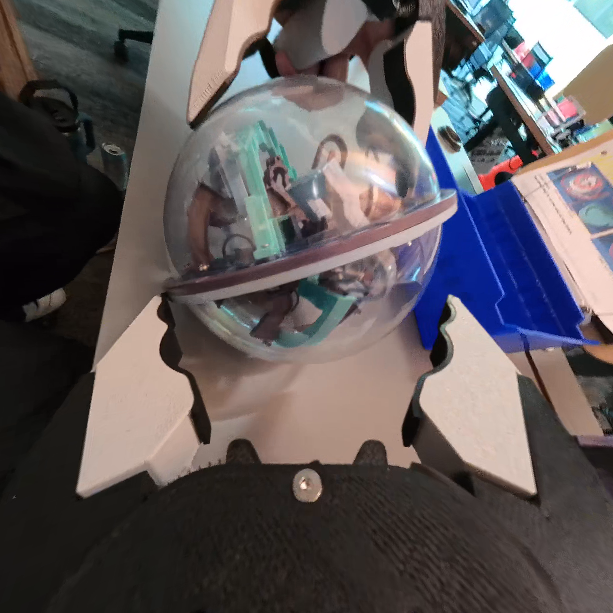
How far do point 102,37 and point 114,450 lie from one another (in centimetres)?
188.1

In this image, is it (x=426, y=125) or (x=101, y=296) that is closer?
(x=426, y=125)

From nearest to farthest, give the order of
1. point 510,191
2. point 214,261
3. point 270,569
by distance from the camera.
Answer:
1. point 270,569
2. point 214,261
3. point 510,191

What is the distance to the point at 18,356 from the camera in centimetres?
21.6

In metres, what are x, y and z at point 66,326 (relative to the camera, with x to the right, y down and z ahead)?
(-0.655, 0.054, 0.702)

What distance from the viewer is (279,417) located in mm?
194

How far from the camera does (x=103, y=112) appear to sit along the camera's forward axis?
1.019 m

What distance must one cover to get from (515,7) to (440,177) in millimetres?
6246

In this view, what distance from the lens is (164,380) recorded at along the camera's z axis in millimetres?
75

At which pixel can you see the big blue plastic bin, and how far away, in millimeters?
(517, 298), 391 millimeters

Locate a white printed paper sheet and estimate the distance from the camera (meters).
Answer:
(560, 212), 0.385 meters

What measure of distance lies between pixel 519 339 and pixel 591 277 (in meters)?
0.200

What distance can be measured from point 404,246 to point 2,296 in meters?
0.488

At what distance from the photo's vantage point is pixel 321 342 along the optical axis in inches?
4.59

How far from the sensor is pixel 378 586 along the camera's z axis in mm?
39

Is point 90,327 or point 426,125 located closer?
point 426,125

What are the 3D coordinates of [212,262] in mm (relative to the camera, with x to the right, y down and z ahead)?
(-39, -18, 107)

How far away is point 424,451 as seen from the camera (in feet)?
0.223

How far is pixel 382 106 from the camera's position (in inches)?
4.50
